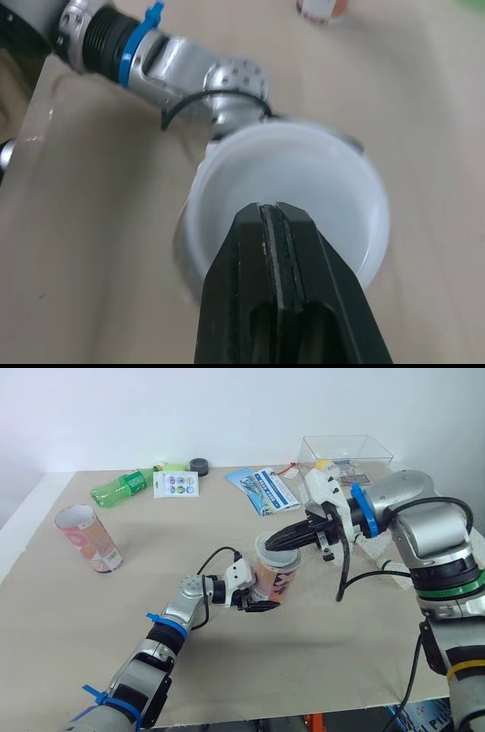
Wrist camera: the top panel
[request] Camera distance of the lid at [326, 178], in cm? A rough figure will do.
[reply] 11 centimeters
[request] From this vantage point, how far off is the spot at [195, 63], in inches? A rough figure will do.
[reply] 9 inches
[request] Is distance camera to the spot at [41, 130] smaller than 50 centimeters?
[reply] yes
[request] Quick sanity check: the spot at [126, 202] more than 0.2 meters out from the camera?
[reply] yes
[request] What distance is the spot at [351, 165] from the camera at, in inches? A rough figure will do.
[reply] 4 inches
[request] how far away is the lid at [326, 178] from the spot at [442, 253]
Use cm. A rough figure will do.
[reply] 22 centimeters
